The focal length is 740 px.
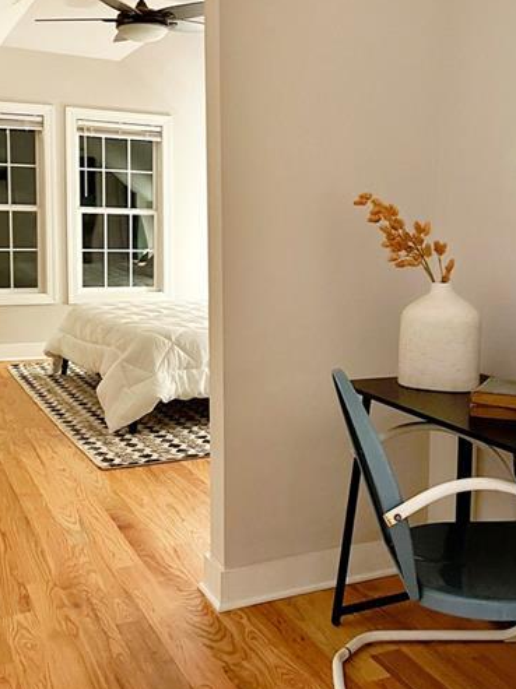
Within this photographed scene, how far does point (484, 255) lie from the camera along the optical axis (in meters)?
2.45

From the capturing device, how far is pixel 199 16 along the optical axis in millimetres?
4711

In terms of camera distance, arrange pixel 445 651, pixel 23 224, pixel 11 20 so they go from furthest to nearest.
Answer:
pixel 23 224, pixel 11 20, pixel 445 651

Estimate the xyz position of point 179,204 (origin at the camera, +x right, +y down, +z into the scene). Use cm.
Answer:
(-78, -139, 731)

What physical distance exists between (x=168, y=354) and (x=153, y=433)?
1.55ft

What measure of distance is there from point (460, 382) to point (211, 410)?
812 mm

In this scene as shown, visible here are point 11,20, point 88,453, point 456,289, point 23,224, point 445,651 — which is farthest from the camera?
point 23,224

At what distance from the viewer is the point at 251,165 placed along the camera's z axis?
229 centimetres

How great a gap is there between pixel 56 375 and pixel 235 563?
3.93 metres

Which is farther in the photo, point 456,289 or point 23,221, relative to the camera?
point 23,221

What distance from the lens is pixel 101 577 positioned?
262 cm

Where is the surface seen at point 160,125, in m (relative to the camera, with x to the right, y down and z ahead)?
(-0.95, -2.13, 7.10)

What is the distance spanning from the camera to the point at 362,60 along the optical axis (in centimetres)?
242

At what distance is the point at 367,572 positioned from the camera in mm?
2648

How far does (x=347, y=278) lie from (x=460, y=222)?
0.44 meters

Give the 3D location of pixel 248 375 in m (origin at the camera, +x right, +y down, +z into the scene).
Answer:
(-0.03, 0.10, 2.39)

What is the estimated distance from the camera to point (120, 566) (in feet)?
8.89

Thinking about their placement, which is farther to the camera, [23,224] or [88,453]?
[23,224]

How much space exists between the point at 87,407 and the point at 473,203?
10.7ft

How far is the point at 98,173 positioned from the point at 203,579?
5177 millimetres

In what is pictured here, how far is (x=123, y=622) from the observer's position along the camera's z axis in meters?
2.33

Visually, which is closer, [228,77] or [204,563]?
[228,77]

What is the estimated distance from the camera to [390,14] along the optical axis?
2441 millimetres
